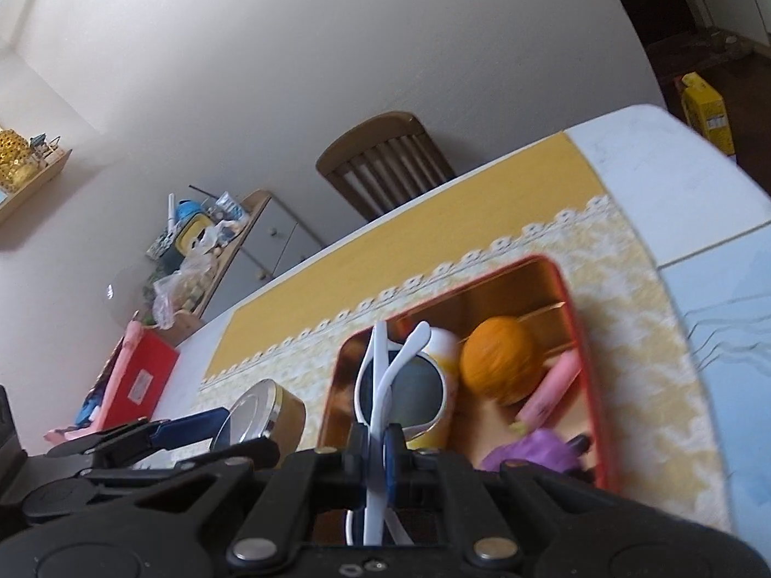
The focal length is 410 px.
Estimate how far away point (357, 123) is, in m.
1.109
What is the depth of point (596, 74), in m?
0.857
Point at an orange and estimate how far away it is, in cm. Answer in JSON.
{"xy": [502, 359], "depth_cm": 23.1}
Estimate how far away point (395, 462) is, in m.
0.101
